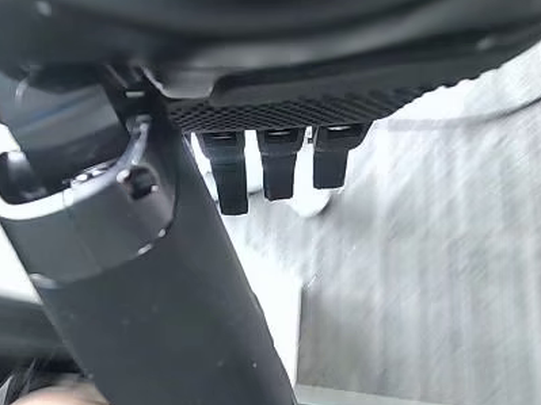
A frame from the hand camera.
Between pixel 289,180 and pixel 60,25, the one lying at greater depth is pixel 289,180.
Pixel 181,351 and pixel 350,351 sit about 628 millimetres from each other.
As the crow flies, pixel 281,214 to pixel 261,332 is 710 millimetres.
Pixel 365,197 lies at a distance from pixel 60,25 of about 711 millimetres.
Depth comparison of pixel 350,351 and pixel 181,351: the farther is pixel 350,351.
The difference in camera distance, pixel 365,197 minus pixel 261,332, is 649 millimetres.
